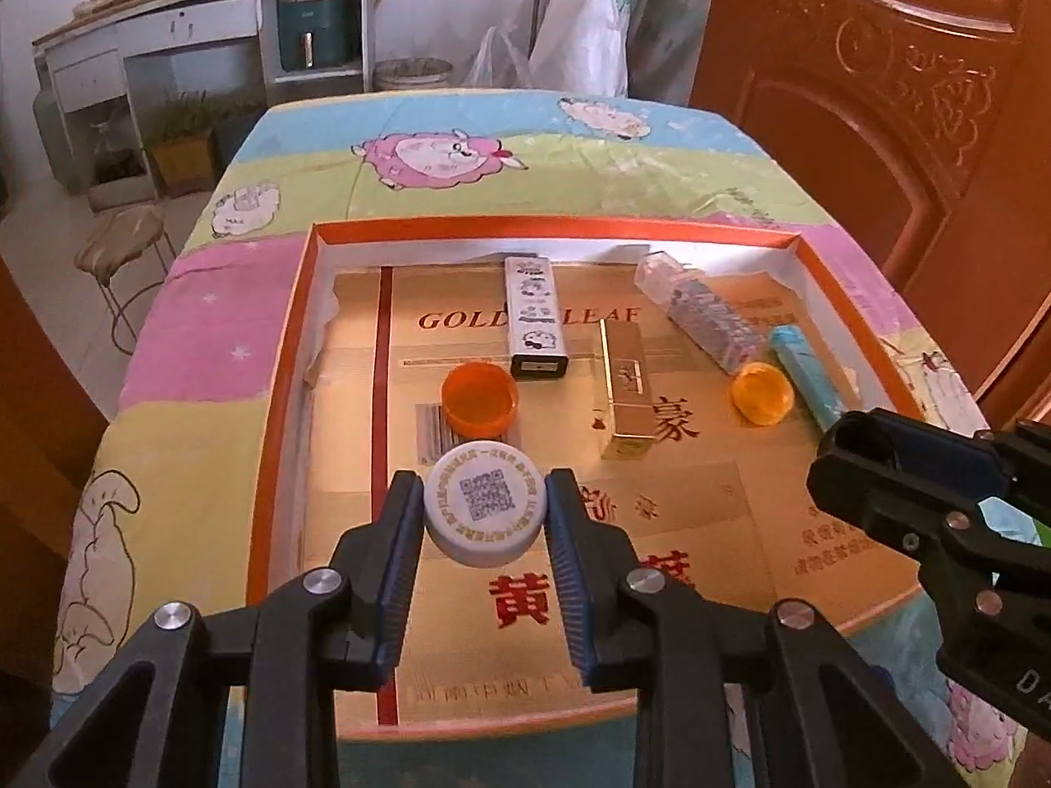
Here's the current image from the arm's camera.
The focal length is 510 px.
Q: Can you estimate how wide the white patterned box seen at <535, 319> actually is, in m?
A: 0.025 m.
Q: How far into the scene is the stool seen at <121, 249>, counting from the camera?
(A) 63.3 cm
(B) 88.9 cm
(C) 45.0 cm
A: B
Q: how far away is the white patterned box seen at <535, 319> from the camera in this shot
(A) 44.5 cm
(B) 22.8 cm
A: B
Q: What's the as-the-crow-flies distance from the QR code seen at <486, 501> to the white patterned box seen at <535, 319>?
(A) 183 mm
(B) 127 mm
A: B
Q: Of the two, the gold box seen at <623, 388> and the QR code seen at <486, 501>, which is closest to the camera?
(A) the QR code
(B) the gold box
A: A
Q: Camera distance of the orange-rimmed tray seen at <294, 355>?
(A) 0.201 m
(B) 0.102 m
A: A
